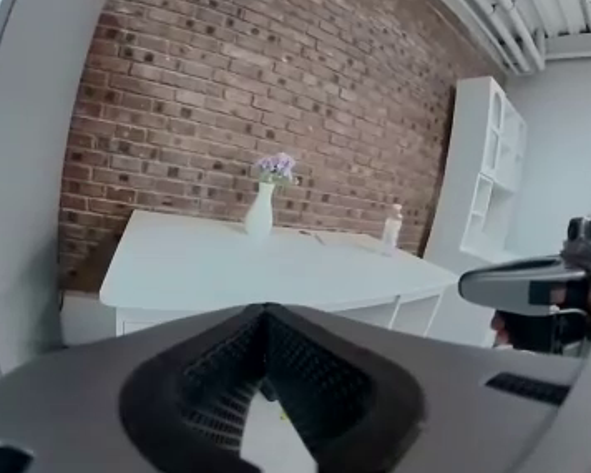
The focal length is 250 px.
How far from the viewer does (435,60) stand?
137.6 centimetres

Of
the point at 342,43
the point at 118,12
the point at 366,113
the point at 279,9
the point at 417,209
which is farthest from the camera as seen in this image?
the point at 417,209

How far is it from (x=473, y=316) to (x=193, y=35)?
210.0 centimetres

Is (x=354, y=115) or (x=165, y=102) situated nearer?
(x=165, y=102)

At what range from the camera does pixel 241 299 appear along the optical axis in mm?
500

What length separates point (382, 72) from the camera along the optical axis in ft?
3.87

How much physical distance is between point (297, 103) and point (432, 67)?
1.15 m

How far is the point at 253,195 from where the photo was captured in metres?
1.05

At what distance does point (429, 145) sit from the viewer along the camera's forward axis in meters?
1.54

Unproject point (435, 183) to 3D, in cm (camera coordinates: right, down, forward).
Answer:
(102.7, -35.1, 170.1)

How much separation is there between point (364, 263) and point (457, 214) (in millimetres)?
1054

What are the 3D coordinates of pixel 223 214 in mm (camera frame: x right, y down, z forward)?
(-301, -85, 1018)

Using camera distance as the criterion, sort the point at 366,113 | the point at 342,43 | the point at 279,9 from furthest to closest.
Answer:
the point at 366,113, the point at 342,43, the point at 279,9

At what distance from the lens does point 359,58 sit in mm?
1082

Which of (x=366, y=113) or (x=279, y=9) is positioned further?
(x=366, y=113)

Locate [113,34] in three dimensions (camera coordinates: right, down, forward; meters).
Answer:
(-0.644, -0.698, 0.564)

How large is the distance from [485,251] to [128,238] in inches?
79.98

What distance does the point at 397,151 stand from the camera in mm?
1406

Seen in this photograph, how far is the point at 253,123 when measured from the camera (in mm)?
943

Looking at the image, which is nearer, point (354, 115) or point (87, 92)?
point (87, 92)

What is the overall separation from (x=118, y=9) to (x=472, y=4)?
2.39m

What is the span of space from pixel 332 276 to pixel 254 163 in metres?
0.57

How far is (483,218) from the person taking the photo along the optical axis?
1635 mm
